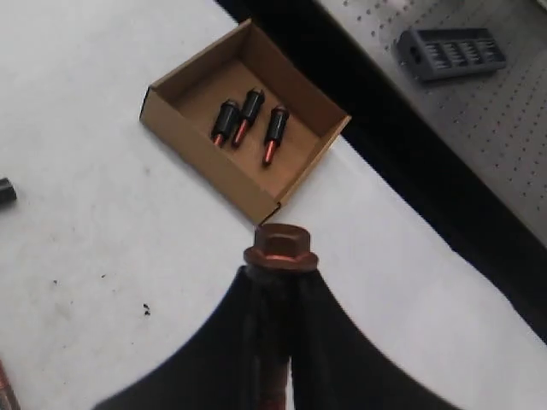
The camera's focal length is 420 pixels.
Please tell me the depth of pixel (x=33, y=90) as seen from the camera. Somewhere near 0.335 metres.
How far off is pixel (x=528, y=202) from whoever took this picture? It's 0.510 metres away.
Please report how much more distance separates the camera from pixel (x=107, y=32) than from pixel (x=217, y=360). That's about 0.316 metres.
